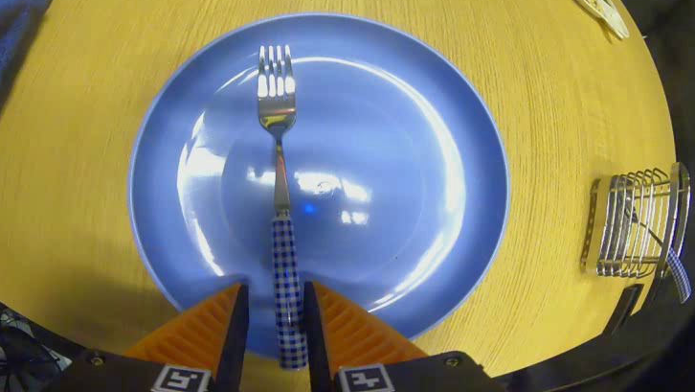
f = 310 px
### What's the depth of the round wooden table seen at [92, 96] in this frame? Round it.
15 centimetres

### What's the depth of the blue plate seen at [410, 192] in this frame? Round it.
18 centimetres

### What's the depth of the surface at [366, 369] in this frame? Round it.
8 centimetres

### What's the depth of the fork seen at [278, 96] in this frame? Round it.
16 centimetres

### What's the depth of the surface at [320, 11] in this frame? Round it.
18 centimetres

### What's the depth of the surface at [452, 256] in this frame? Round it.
18 centimetres

